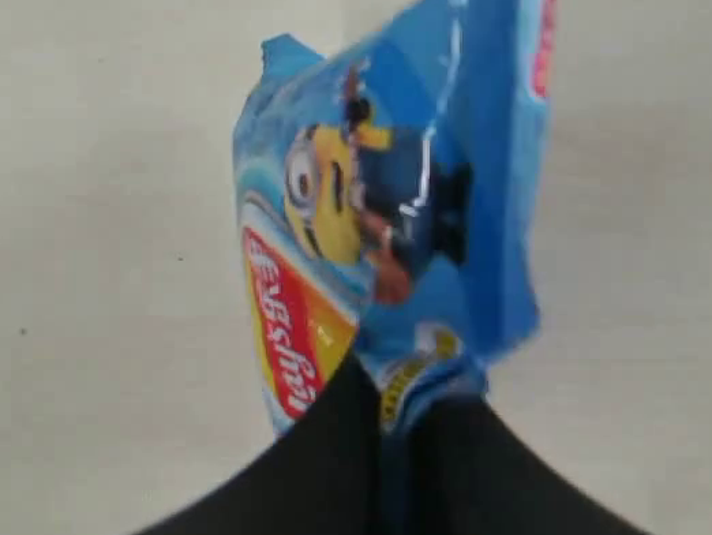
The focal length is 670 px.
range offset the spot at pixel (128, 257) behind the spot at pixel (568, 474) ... 0.047 m
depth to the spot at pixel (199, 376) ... 0.244 m
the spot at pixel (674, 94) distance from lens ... 0.178 m
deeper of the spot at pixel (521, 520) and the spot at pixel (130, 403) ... The spot at pixel (130, 403)
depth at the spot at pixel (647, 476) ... 0.193 m
